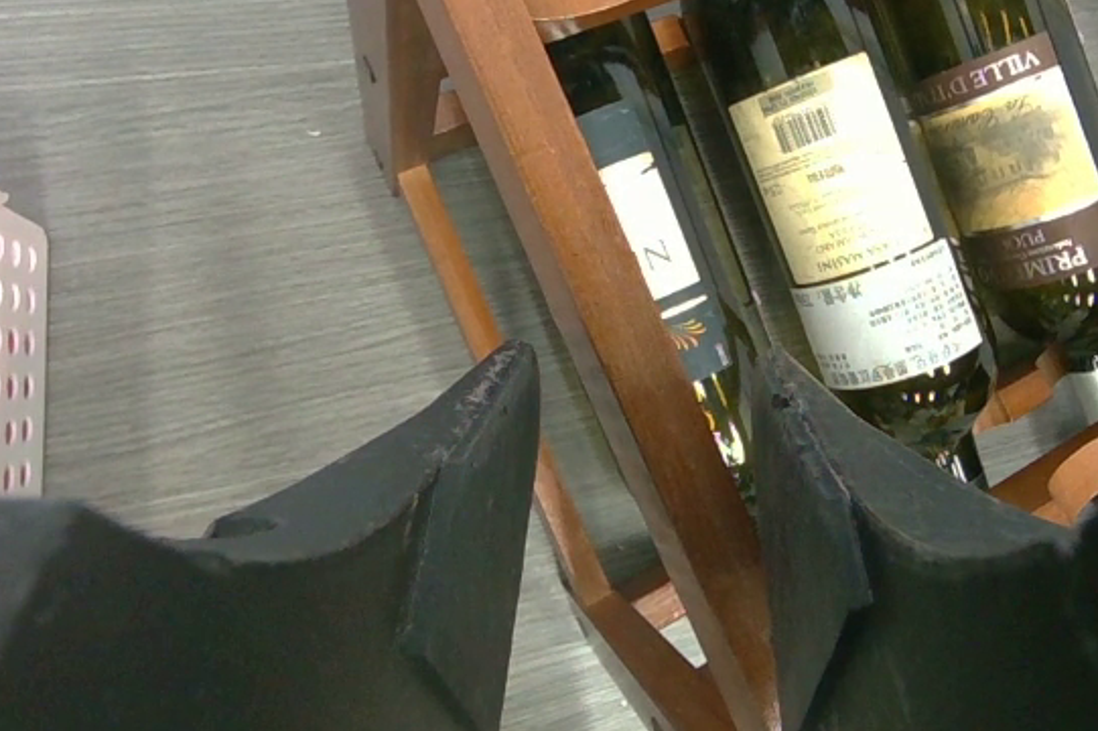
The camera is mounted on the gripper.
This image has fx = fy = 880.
In a horizontally flipped copy of this photo, which side would the label at <814, 124> be on compared with the wine bottle at <609, 70>, right or left?
[A] left
[B] right
=> [A] left
Splitting the image with a vertical line between the label at <814, 124> and the wine bottle at <609, 70>, is the label at <814, 124> in the right or left part?
[A] left
[B] right
=> [B] right
